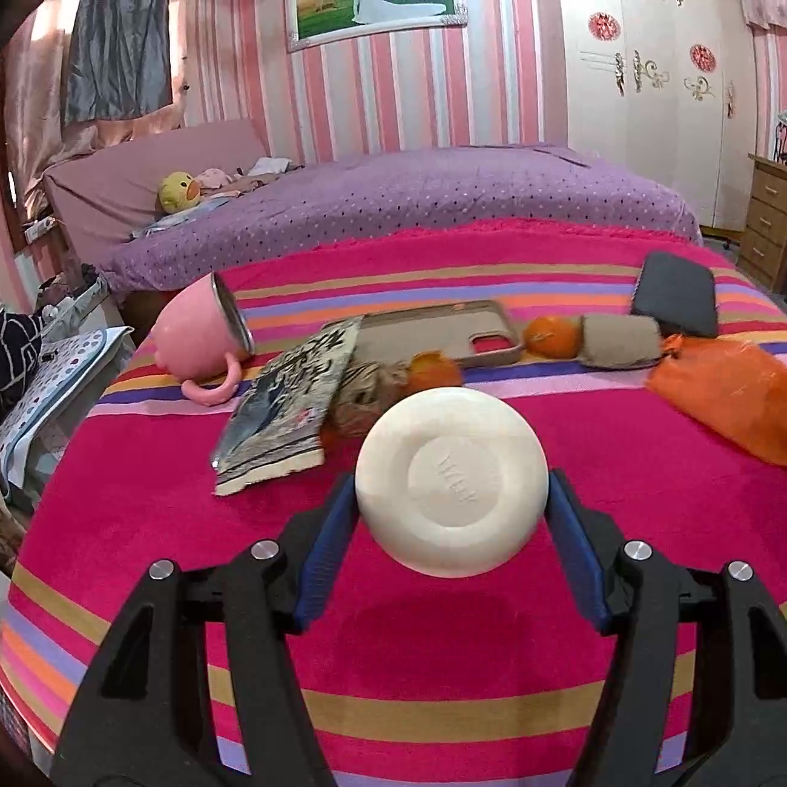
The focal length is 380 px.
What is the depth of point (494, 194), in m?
0.887
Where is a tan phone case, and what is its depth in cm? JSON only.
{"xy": [432, 333], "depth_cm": 28.2}
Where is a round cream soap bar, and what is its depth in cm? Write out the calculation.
Pixel: (451, 479)
Endpoints: (359, 453), (543, 511)
Apparent span = sqrt((543 - 359)^2 + (511 - 453)^2) = 193 px
Real span ≈ 5.7 cm
Depth = focal length * real span / apparent span = 380 * 5.7 / 193 = 11.2 cm
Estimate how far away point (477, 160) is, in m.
1.337
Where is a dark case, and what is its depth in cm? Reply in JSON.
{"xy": [674, 294], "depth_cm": 28.5}
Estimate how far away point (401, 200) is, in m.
0.900
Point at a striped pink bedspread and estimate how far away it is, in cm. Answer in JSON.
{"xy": [450, 636], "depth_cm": 12.1}
